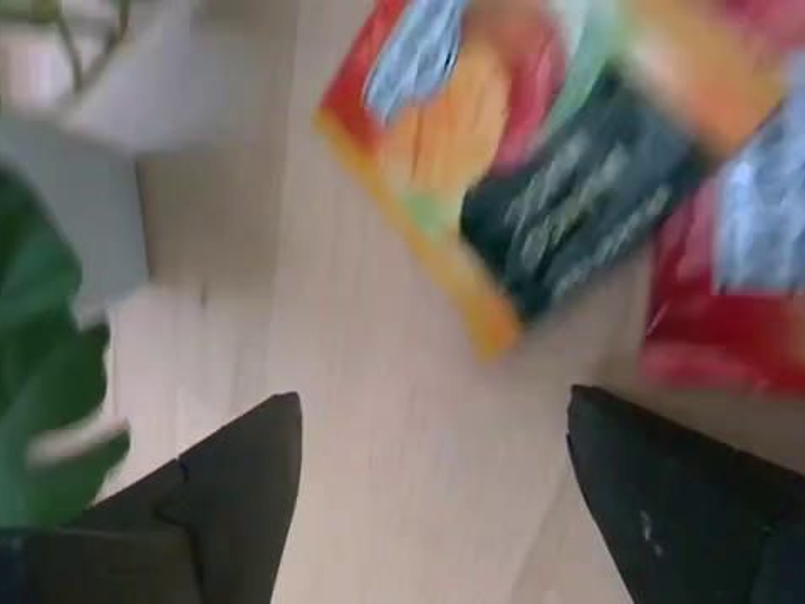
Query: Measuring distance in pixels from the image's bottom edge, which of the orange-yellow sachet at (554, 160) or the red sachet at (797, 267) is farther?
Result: the orange-yellow sachet
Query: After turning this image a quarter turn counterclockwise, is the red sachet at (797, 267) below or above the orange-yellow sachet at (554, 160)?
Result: above
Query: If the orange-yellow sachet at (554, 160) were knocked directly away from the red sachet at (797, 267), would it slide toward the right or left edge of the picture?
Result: left
